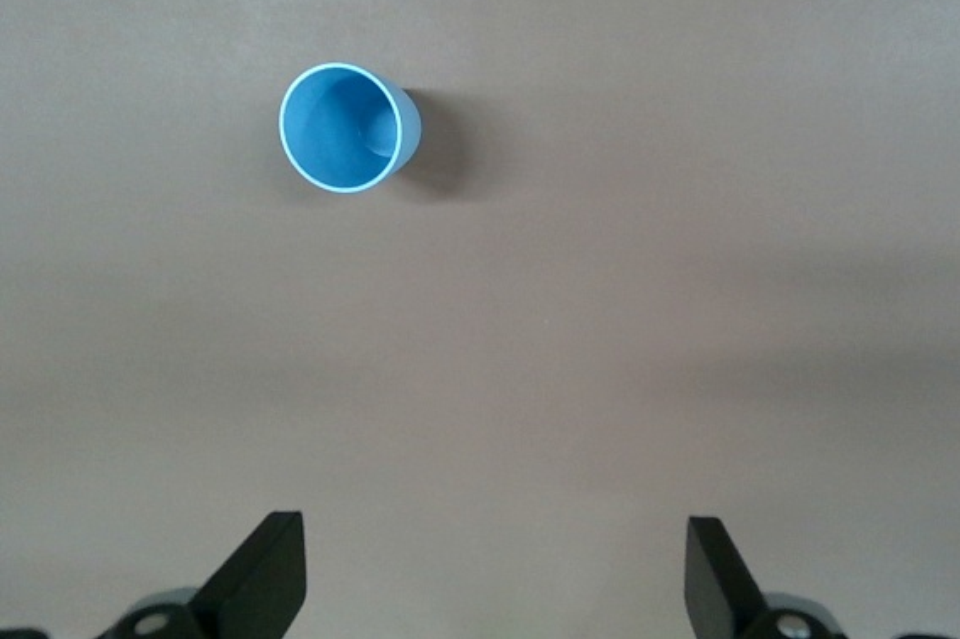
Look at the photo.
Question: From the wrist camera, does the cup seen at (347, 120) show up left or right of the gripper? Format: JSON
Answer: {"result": "left"}

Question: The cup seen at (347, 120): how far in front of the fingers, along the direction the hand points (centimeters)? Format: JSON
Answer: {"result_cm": 34.8}

